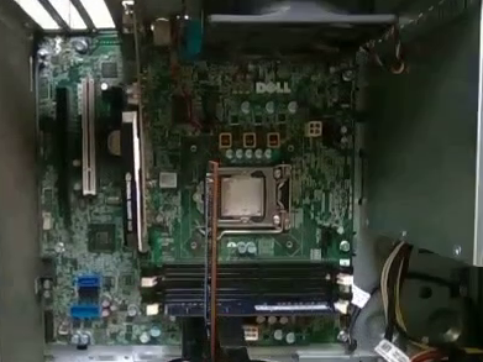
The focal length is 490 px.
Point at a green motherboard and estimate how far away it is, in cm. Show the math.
Position in the image: (274, 120)
Edges: (40, 189), (352, 189)
Span in the image = 352 - 40 = 312 px
Actual span ≈ 24.4 cm
Distance = focal length * actual span / span in the image = 490 * 24.4 / 312 = 38.3 cm
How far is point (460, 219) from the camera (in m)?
0.251
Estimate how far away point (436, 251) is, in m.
0.276
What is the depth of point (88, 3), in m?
0.308
